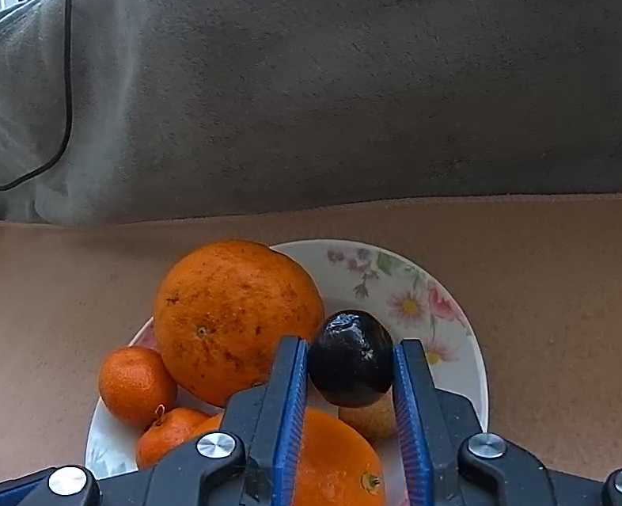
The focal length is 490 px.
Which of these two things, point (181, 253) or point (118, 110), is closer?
point (118, 110)

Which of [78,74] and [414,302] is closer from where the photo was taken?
[414,302]

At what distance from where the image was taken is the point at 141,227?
35.5cm

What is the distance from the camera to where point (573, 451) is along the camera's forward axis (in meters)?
0.15

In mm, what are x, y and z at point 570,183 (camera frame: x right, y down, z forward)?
(124, -32, 207)

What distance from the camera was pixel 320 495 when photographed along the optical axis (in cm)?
12.4

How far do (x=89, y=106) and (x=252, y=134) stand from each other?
123 mm

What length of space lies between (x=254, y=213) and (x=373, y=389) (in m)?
0.19

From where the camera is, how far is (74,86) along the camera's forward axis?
0.873 ft

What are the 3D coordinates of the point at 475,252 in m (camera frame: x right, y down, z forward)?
(0.077, 0.000, 0.219)

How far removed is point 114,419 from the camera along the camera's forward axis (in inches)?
8.44

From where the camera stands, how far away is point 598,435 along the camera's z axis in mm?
148

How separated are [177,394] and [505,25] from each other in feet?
0.68

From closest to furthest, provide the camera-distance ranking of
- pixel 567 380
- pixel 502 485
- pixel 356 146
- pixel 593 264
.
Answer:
pixel 502 485
pixel 567 380
pixel 593 264
pixel 356 146

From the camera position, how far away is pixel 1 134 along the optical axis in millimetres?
332

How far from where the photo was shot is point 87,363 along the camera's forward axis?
0.29 metres

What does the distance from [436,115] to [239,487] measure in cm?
17.3

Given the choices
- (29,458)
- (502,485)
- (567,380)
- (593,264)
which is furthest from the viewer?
(29,458)

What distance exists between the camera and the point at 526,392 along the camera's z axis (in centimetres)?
17.2

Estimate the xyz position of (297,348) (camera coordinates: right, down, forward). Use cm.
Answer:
(-0.3, 2.3, 11.6)

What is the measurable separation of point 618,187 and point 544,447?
0.13 meters

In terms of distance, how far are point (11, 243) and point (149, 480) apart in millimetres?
470

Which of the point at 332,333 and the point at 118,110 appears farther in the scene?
the point at 118,110
